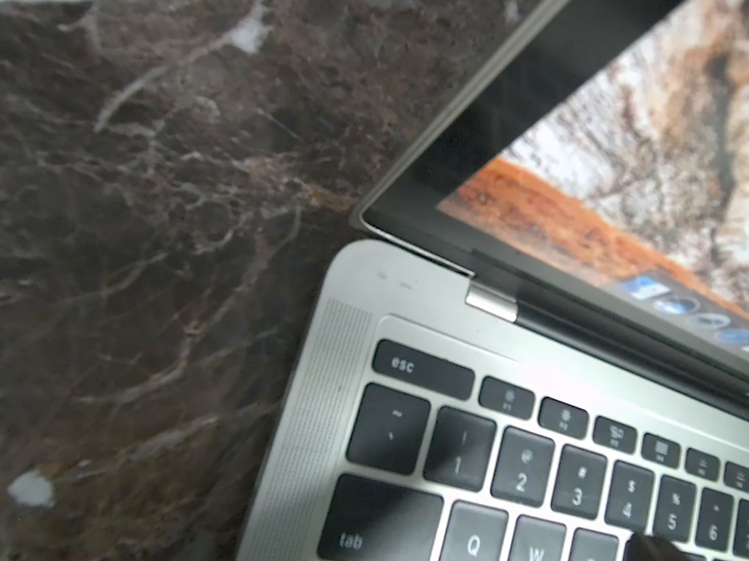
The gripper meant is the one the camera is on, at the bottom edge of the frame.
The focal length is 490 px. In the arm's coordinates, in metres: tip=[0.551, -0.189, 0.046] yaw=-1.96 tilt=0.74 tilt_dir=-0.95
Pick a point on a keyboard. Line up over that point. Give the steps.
Keyboard: pixel (528, 557)
Going straight down, the gripper lands at: (395, 533)
Offset right in the image ≈ 0.035 m
Offset up in the image ≈ -0.009 m
Image right, in the arm's axes = (cos(yaw), sin(yaw)) = (cos(-1.96), sin(-1.96)) = (-0.379, -0.925)
Image up, in the arm's axes = (-sin(yaw), cos(yaw)) = (0.925, -0.379)
Move = offset right × image right + offset up × image up = 0.035 × (-0.379, -0.925) + (-0.009) × (0.925, -0.379) = (-0.022, -0.029) m
New position = tip + move = (0.551, -0.189) + (-0.022, -0.029) = (0.529, -0.218) m
Distance to move = √((-0.022)² + (-0.029)²) = 0.036 m
Already lined up (within 0.02 m)? 0.036 ≥ 0.02, so no
